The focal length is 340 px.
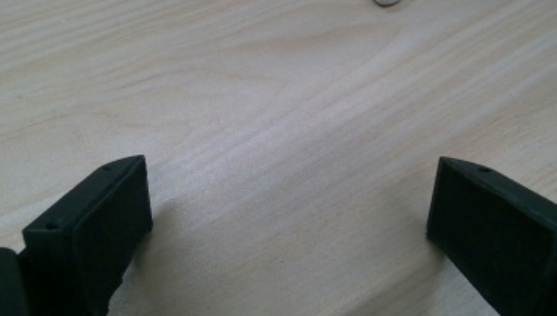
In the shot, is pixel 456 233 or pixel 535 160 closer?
pixel 456 233

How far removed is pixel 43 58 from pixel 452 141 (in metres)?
0.16

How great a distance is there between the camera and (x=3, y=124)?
0.12 metres

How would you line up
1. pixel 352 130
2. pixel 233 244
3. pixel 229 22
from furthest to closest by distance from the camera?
pixel 229 22, pixel 352 130, pixel 233 244

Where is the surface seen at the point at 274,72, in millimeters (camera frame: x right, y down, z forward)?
(-2, -33, 131)

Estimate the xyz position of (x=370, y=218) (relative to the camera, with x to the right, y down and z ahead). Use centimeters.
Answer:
(2.8, 1.9, 10.7)

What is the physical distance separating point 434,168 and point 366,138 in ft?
0.08

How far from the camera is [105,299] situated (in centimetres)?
6.6

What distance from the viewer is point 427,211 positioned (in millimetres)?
108

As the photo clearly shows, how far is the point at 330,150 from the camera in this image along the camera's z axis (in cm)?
11.7

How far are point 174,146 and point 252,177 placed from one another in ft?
0.10

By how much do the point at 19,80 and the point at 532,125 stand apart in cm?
19.1

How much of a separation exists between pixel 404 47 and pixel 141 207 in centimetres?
11.7

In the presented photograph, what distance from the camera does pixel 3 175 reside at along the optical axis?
0.11 m

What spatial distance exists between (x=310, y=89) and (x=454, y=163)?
61 millimetres

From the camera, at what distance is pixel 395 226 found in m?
0.11

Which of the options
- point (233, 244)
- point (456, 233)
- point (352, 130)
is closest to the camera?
point (456, 233)

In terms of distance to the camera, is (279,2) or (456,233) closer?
(456,233)

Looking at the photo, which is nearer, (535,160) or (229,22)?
(535,160)

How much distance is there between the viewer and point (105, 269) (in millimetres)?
66

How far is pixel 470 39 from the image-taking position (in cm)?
14.4

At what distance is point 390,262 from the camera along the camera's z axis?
101 millimetres

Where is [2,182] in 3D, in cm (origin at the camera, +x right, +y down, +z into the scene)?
(-9.1, 0.8, 10.6)
